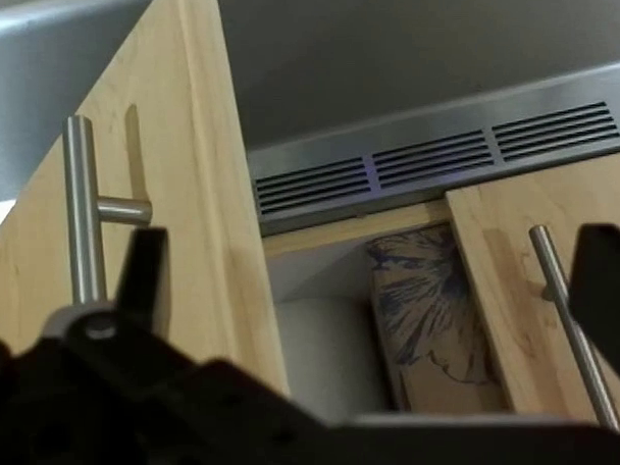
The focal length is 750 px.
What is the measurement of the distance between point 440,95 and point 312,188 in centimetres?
11.7

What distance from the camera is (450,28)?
0.522 metres

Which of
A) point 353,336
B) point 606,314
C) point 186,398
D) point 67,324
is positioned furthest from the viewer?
point 353,336

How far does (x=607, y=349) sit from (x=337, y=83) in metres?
0.404

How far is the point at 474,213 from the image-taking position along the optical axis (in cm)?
54.6

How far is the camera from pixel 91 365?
0.105 metres

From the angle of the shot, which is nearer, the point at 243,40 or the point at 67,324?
the point at 67,324

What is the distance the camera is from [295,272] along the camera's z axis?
60.5cm

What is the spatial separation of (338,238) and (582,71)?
0.218 metres

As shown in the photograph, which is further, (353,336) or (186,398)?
(353,336)

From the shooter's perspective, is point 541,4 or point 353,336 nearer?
point 541,4

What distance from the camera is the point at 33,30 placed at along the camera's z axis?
0.469 metres

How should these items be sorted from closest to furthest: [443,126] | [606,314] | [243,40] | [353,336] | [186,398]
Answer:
[186,398]
[606,314]
[243,40]
[443,126]
[353,336]

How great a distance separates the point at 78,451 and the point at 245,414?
4.0 cm

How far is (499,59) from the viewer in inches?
21.53

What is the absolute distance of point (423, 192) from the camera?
1.812 ft

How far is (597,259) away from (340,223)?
408mm

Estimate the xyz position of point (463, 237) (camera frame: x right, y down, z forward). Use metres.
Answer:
(0.106, 0.002, 0.540)

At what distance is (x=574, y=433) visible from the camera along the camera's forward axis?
0.332 ft

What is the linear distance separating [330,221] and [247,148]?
0.276 ft

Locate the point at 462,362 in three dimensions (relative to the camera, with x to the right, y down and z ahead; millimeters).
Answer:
(102, 87, 526)

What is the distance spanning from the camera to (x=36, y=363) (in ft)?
0.368

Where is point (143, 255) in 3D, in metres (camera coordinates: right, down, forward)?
(-0.031, 0.004, 0.139)
